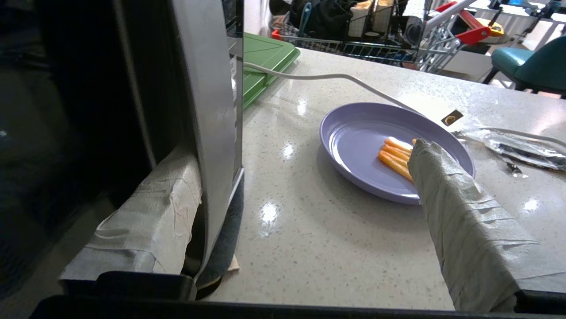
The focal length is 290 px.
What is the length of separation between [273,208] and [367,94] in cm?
30.6

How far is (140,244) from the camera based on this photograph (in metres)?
0.073

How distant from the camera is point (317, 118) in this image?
1.384 feet

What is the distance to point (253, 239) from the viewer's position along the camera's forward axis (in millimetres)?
263

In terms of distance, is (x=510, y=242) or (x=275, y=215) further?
(x=275, y=215)

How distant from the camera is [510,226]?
0.081m

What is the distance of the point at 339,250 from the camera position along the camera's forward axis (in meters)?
0.264

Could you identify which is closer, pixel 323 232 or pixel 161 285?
pixel 161 285

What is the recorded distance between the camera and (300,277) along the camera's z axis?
9.46 inches

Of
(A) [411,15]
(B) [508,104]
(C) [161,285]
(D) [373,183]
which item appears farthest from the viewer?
(A) [411,15]

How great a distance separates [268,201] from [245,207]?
2.4 cm

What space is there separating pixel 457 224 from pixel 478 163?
39.0 cm

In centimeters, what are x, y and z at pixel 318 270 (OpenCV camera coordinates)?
(2.9, 9.4, 24.7)

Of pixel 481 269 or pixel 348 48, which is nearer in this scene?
pixel 481 269

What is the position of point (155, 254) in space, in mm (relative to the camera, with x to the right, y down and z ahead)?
(-33, 24, 74)

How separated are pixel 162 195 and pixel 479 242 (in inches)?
3.70

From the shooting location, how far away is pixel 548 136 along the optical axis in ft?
1.542

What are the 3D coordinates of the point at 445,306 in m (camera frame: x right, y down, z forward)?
(0.135, 0.122, 0.239)

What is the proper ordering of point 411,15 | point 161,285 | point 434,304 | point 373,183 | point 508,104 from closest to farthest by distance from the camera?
point 161,285 → point 434,304 → point 373,183 → point 508,104 → point 411,15

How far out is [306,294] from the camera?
23.0 cm

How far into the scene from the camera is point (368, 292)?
0.237m

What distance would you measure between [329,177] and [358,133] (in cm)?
9.8

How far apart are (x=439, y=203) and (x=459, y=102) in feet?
1.689
